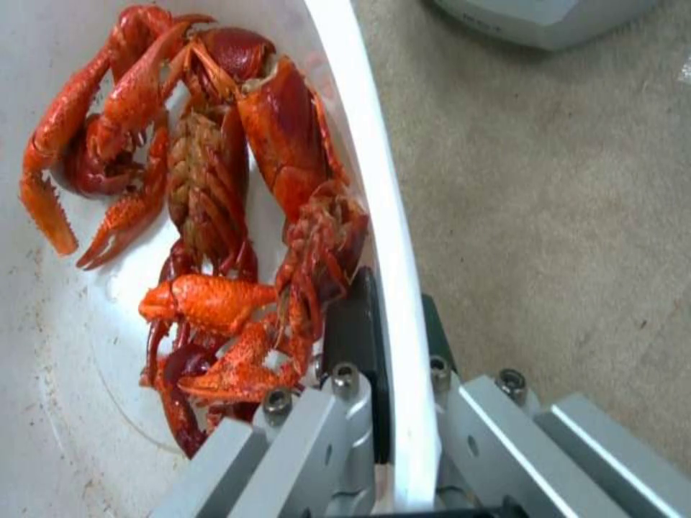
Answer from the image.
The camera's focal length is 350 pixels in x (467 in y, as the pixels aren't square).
depth check: the spot at (394, 77) vs the spot at (579, 360), which is farther

The spot at (394, 77)

What is the depth value of the spot at (658, 390)? Measure in m.

0.582m

Check whether the distance from the camera to the spot at (484, 64) is below 0.35m. True or false?

False

the depth at the spot at (402, 135)? Measure in m.

0.746m

The spot at (522, 101): less than 1m from camera? True or false?

True

From this vantage point, how far off is the spot at (168, 51)? Measure in m.

0.161m

Say how far the spot at (579, 360) is from the spot at (484, 64). Measure in m.

0.448m

